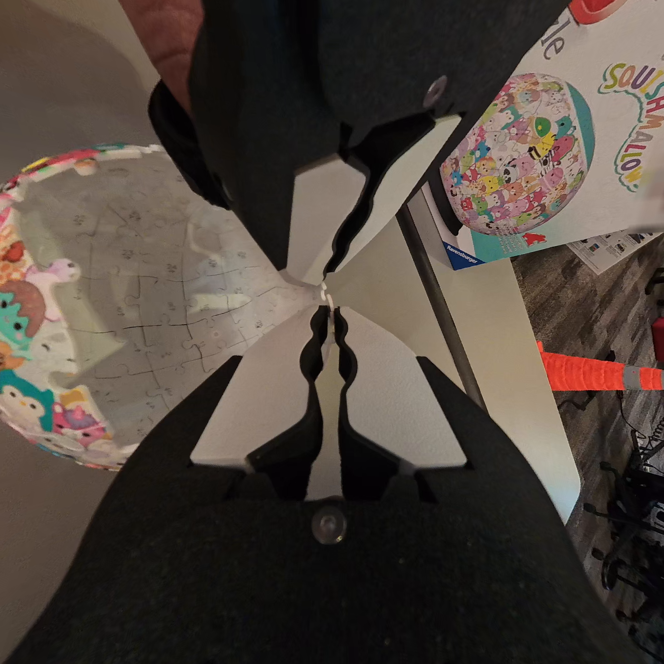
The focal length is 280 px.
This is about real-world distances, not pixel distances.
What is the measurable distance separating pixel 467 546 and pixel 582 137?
0.908 ft

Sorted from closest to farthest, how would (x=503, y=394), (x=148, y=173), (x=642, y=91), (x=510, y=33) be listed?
(x=510, y=33), (x=148, y=173), (x=642, y=91), (x=503, y=394)

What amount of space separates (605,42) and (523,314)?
303 mm

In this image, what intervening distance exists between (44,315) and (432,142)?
0.382 ft

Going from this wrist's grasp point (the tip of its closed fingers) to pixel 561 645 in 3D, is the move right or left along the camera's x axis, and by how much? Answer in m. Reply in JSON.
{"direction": "right", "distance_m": 0.031}

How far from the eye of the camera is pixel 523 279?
5.537 feet

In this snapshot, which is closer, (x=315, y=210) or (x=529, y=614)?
(x=529, y=614)

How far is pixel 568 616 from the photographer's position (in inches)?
1.57

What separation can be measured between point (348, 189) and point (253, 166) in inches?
1.33

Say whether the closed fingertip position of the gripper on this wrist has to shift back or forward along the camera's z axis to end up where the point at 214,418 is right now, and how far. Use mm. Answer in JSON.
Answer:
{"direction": "back", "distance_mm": 71}

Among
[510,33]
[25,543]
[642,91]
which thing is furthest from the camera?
[642,91]

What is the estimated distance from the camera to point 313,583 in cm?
4.3

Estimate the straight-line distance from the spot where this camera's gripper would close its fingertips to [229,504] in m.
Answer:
0.10

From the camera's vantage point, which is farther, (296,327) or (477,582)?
(296,327)

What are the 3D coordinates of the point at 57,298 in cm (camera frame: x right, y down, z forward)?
(-6.8, -0.8, 6.9)

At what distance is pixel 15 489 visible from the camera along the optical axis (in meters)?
0.14

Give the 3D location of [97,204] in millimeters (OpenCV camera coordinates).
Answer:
(-79, -43, 93)

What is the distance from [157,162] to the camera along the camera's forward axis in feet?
0.34

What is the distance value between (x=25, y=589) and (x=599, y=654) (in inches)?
9.49

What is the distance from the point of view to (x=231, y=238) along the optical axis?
0.15m

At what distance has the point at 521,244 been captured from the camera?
0.860ft

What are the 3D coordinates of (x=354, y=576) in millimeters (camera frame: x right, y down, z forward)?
(3, 38, 43)

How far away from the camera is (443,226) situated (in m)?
0.31

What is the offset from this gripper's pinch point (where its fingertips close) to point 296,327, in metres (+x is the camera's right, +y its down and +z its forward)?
(-0.013, 0.009, -0.035)

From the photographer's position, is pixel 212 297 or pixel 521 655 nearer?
pixel 521 655

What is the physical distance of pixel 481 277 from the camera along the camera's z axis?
1.172ft

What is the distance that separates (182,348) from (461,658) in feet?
0.60
